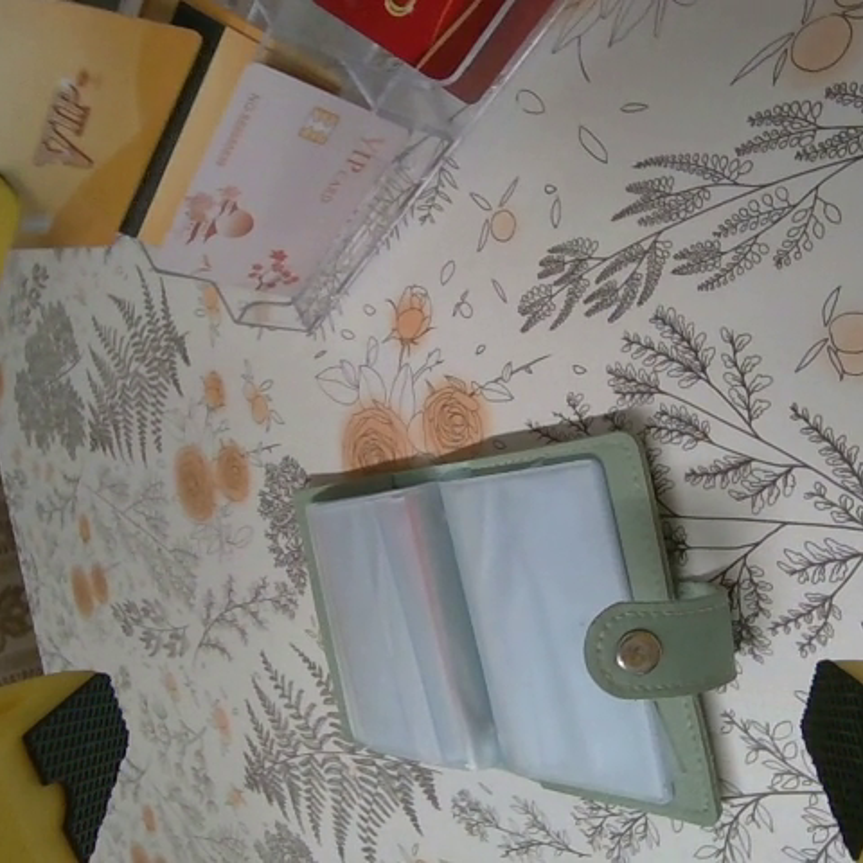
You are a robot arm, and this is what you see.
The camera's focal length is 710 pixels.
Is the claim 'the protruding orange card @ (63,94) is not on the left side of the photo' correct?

no

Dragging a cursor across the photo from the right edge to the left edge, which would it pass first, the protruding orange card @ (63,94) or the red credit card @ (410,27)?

the red credit card

